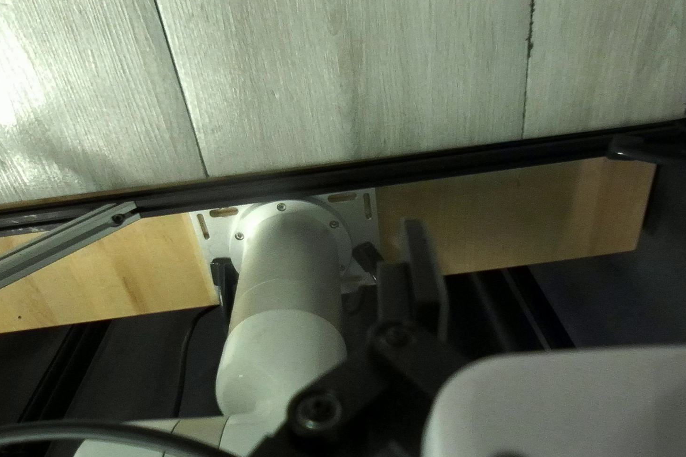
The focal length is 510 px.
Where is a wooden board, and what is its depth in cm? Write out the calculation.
Location: (544, 213)
Opposite edges: (380, 235), (646, 200)
Apparent span = √((646 − 380)² + (235 − 200)²) = 268 px
Physical span ≈ 28.5 cm
Depth = focal length × physical span / apparent span = 510 × 28.5 / 268 = 54.2 cm
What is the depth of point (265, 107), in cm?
45.5
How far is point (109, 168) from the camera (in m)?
0.475
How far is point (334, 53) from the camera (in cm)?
43.4
